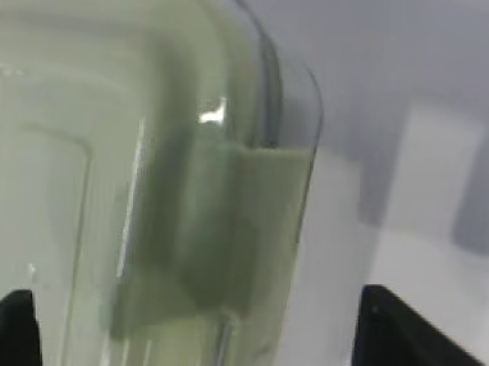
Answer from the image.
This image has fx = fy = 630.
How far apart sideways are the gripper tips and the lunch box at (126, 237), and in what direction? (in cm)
Left: 1.3 centimetres
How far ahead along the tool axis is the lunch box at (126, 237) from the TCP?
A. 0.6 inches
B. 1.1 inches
A
